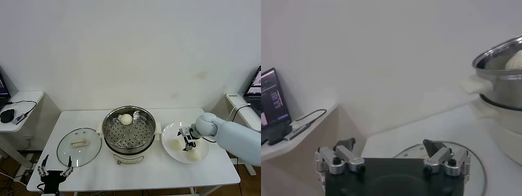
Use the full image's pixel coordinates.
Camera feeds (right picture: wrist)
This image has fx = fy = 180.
> Along the viewing direction, how far away is the point at (341, 17)? I need it in cm. Format: JSON
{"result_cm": 67}
> Along the viewing direction, how far away is the point at (347, 26)? I need it in cm. Format: JSON
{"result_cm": 68}
> Along the viewing direction, how far away is the point at (295, 26)? I need it in cm. Format: JSON
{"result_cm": 70}
